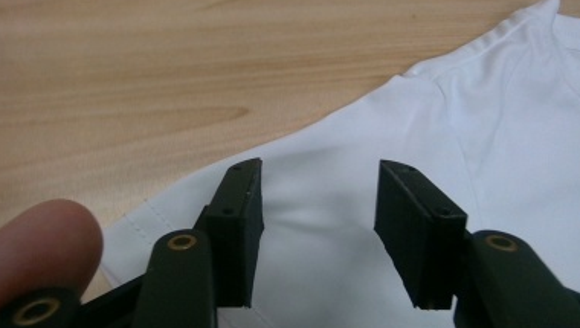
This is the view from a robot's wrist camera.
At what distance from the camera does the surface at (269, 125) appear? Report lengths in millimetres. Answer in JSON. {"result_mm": 123}
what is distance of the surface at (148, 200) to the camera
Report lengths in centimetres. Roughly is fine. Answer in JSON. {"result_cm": 11}
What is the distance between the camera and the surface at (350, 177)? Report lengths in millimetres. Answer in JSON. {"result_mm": 106}
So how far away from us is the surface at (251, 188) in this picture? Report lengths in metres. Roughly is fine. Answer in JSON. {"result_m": 0.08}
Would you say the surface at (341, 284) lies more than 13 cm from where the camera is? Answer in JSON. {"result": false}
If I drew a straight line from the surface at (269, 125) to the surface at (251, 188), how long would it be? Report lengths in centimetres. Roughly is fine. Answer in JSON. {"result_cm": 5}
